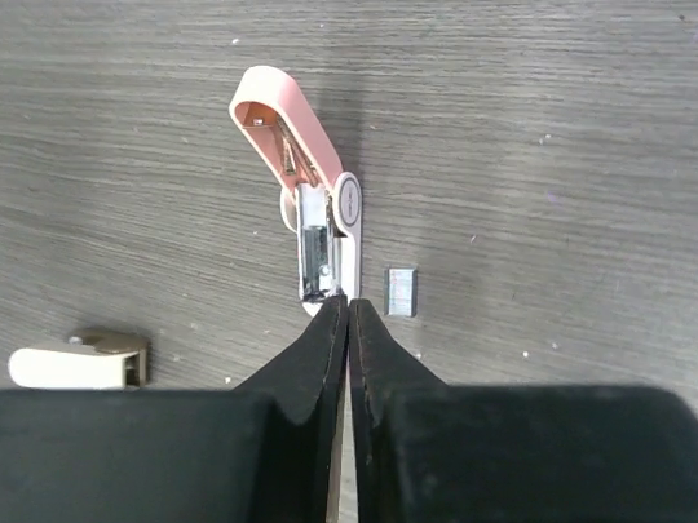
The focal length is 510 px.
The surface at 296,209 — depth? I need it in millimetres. It's 223 mm away.
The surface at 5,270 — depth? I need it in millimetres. It's 332 mm away.
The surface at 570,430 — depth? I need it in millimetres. It's 33 mm away.
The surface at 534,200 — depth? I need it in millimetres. It's 199 mm away.
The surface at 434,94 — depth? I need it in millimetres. It's 212 mm away.
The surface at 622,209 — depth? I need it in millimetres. It's 186 mm away.
